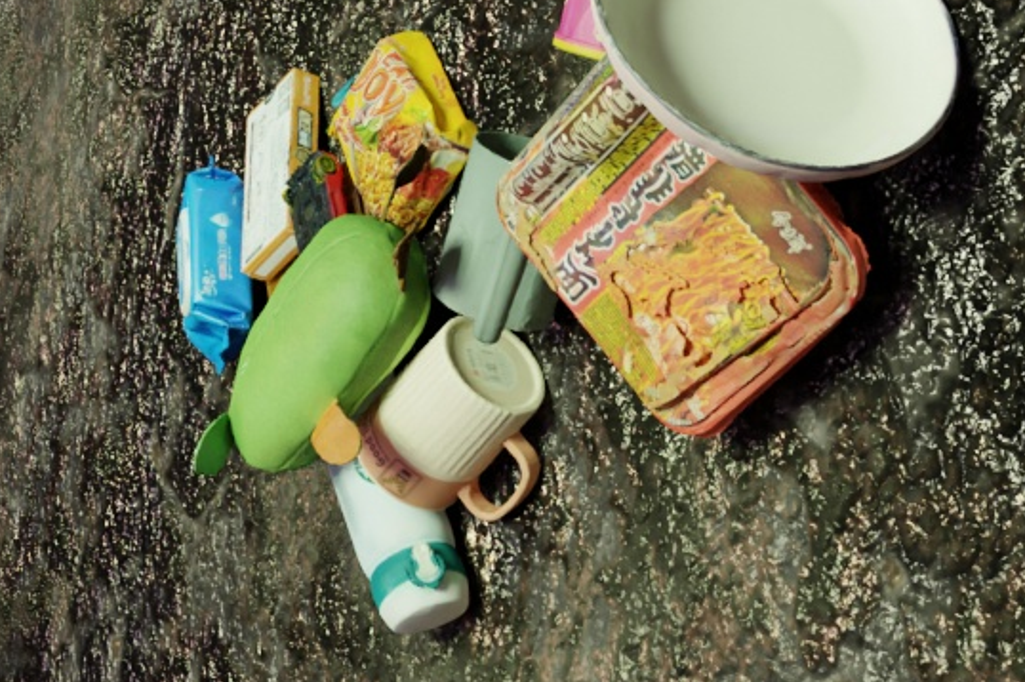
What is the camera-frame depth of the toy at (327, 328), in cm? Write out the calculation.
Edge pixels: (390, 224), (259, 471)
Physical span parallel to the image plane ≈ 18.0 cm
Span in the image = √((390 - 259)² + (471 - 224)²) = 280 px
Focal length ≈ 1750 px
Depth = focal length · physical span / span in the image = 1750 · 18.0 / 280 = 112.5 cm
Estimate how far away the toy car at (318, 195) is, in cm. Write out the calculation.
Edge pixels: (307, 155), (306, 245)
Physical span parallel to the image plane ≈ 6.5 cm
Span in the image = √((307 - 306)² + (245 - 155)²) = 90 px
Depth = focal length · physical span / span in the image = 1750 · 6.5 / 90 = 126.4 cm
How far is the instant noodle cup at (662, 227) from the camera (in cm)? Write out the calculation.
Edge pixels: (557, 108), (795, 363)
Physical span parallel to the image plane ≈ 18.6 cm
Span in the image = √((795 - 557)² + (363 - 108)²) = 349 px
Depth = focal length · physical span / span in the image = 1750 · 18.6 / 349 = 93.3 cm
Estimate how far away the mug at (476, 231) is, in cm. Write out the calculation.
Edge pixels: (480, 132), (515, 332)
Physical span parallel to the image plane ≈ 12.4 cm
Span in the image = √((515 - 480)² + (332 - 132)²) = 203 px
Depth = focal length · physical span / span in the image = 1750 · 12.4 / 203 = 106.9 cm
